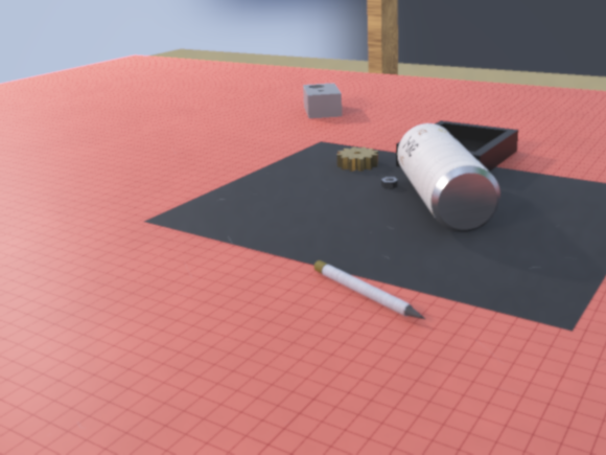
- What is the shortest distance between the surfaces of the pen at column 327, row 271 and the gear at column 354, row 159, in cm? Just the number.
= 21.2
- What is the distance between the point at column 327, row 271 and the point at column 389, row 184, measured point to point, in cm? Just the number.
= 18.0
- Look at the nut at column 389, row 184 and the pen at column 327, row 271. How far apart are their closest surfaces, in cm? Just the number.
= 16.7
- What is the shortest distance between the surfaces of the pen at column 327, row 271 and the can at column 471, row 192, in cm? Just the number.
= 9.7
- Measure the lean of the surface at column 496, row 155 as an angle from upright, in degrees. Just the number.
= 0
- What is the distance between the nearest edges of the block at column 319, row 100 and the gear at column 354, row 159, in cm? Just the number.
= 17.9
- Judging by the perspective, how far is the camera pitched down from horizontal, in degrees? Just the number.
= 23
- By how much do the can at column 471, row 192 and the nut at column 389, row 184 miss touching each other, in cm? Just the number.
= 0.9
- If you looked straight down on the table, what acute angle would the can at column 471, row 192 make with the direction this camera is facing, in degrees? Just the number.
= 3
